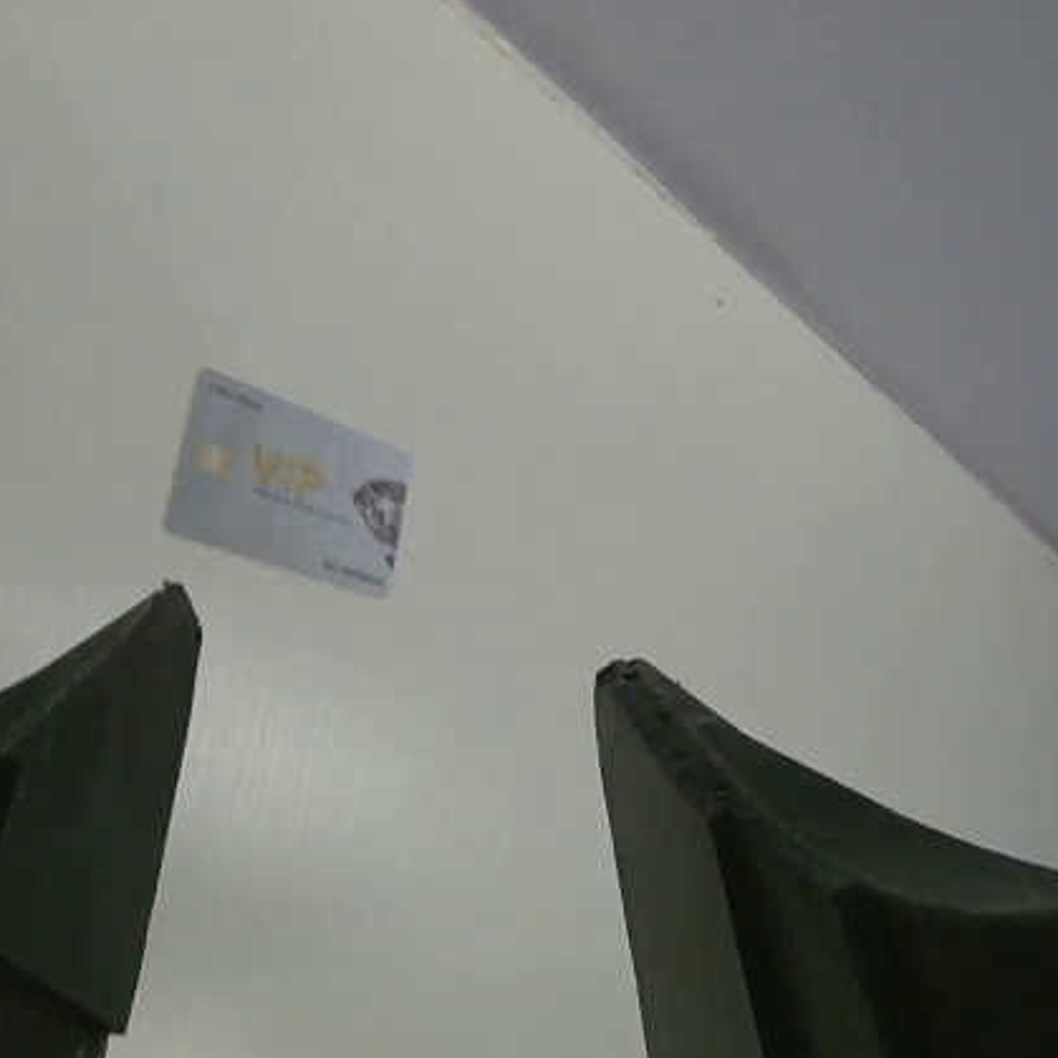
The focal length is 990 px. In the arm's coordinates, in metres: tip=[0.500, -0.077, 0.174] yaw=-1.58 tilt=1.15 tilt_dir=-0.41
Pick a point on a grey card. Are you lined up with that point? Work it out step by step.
Grey card: at (286, 488)
Going straight down, the gripper lands at: (42, 683)
Gap right in the image ≈ 0.073 m
Gap up in the image ≈ 0.062 m
Image right, in the arm's axes = (cos(yaw), sin(yaw)) = (cos(-1.58), sin(-1.58)) = (-0.009, -1.000)
Image up, in the arm's axes = (-sin(yaw), cos(yaw)) = (1.000, -0.009)
Move = gap right × image right + gap up × image up = 0.073 × (-0.009, -1.000) + 0.062 × (1.000, -0.009) = (0.061, -0.074) m
Goal = tip + move = (0.500, -0.077) + (0.061, -0.074) = (0.561, -0.151) m
Length of the move = √(0.061² + (-0.074)²) = 0.096 m
Lined up (within 0.02 m)? 0.096 ≥ 0.02, so no
